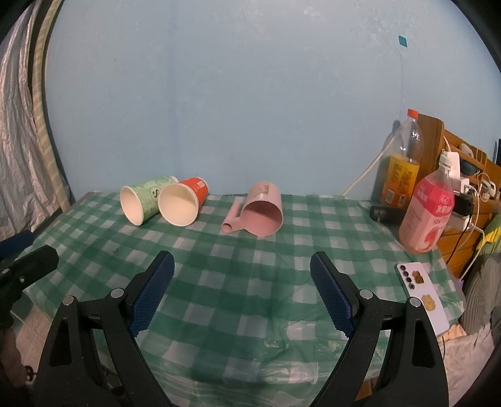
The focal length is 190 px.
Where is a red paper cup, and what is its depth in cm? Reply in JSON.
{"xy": [184, 200], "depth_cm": 41.3}
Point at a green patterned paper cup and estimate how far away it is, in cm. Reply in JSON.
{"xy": [142, 199], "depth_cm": 33.8}
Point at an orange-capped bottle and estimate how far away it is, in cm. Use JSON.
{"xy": [404, 162], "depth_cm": 32.2}
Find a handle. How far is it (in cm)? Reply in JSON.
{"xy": [233, 215], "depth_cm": 37.7}
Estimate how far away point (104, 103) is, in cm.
37.5
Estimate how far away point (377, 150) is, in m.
0.39
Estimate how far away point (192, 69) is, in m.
0.34
